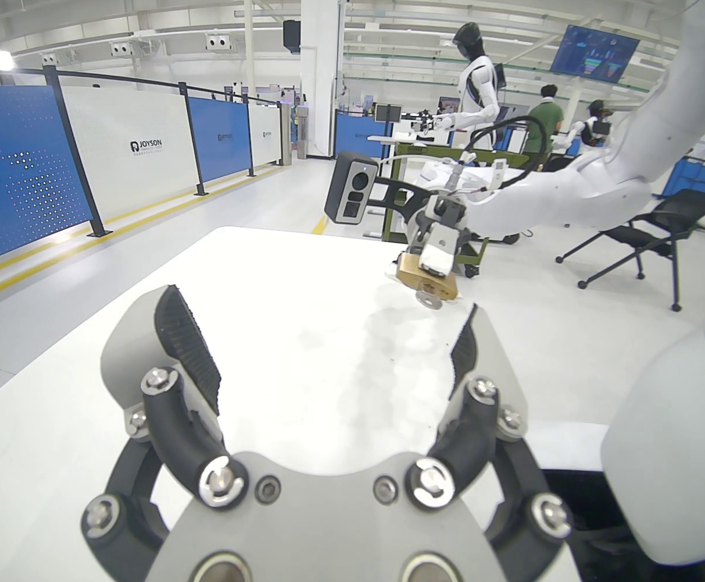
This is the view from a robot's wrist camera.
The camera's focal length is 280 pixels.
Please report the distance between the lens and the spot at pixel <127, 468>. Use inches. About 2.6 in from the camera.
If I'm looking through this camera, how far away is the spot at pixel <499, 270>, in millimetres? The camera is 2143 mm from the spot at pixel <499, 270>.
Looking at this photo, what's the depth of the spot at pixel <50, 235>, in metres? Its depth is about 1.619 m.
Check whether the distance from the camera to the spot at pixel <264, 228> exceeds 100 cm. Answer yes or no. yes
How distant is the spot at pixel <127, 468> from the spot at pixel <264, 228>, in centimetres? Around 256.5 cm, point to point.
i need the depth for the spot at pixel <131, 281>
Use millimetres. About 1513 mm.
